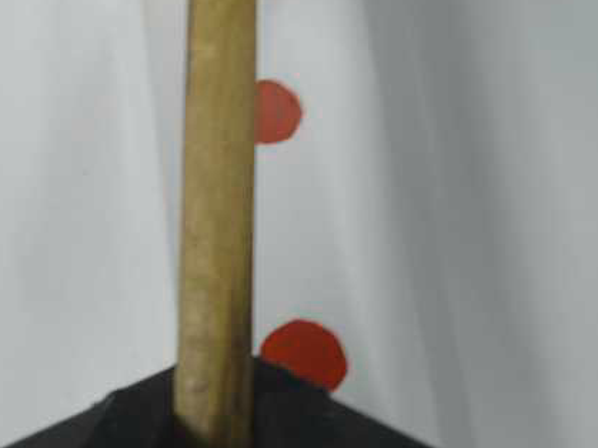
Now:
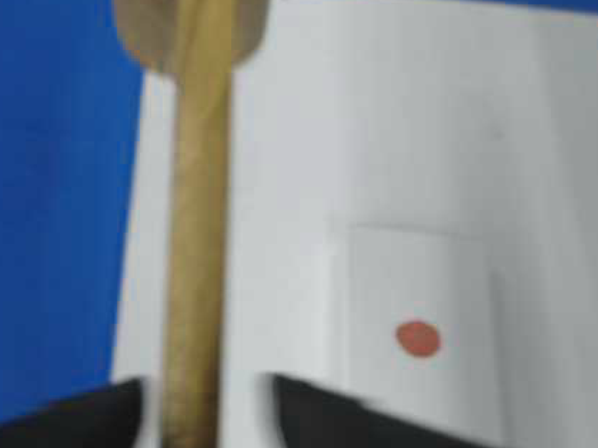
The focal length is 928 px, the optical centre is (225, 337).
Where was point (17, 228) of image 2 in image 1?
out of view
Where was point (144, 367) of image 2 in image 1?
out of view
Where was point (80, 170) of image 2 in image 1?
out of view
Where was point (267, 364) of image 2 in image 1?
[31, 3]
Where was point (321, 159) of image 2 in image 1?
out of view
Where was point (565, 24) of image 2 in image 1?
out of view
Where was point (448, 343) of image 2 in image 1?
out of view
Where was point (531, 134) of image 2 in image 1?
out of view
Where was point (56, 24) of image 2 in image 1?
out of view
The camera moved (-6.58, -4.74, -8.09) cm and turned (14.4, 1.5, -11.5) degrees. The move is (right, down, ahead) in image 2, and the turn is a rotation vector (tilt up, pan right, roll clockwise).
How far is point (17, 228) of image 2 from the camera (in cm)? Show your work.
Same point in image 1: out of view, so can't triangulate
Estimated depth ≈ 36.6 cm
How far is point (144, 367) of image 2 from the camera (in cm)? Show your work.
Same point in image 1: out of view, so can't triangulate
Estimated depth ≈ 34.2 cm
